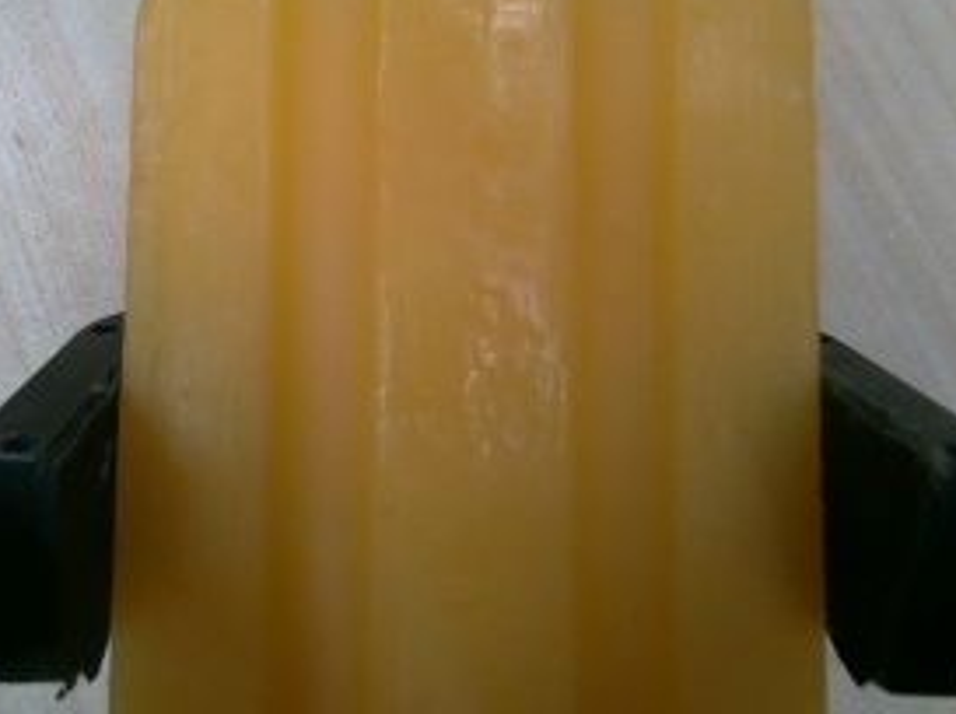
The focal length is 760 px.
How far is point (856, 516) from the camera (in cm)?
7.1
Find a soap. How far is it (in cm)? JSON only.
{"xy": [470, 309], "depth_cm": 6.8}
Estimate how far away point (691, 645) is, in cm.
7.0
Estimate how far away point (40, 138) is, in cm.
11.0
